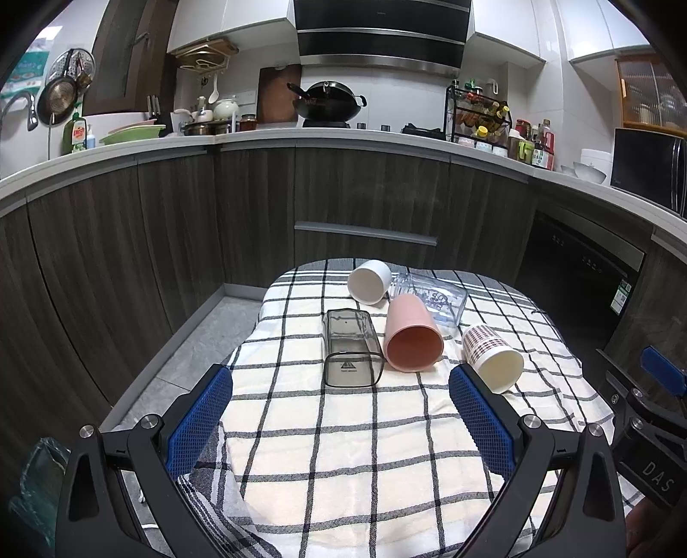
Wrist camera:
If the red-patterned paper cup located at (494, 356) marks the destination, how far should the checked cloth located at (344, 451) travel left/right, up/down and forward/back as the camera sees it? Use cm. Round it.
right 18 centimeters, up 8 centimeters, forward 4 centimeters

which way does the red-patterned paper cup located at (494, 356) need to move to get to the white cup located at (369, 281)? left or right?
left

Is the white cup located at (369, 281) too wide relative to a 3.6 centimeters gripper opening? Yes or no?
yes

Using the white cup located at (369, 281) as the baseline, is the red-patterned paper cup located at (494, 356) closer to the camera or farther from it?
closer

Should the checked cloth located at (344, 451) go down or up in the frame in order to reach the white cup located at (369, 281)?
up

